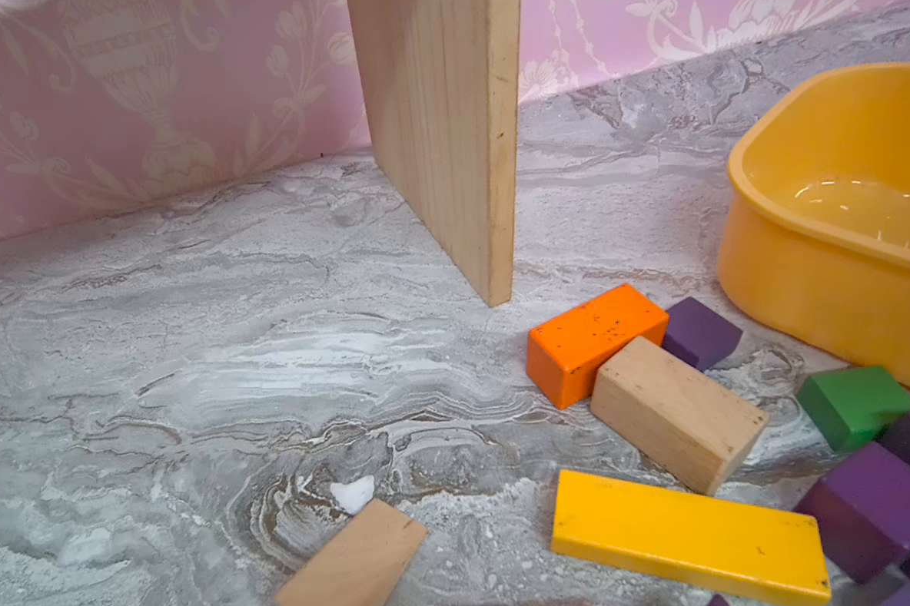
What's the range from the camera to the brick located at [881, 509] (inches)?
About 6.9 in.
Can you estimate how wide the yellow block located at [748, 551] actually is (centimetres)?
About 3.2 cm.
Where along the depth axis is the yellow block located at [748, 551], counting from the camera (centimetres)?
About 18.6 cm.
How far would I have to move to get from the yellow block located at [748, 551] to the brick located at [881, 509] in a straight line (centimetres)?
About 4.3 cm.
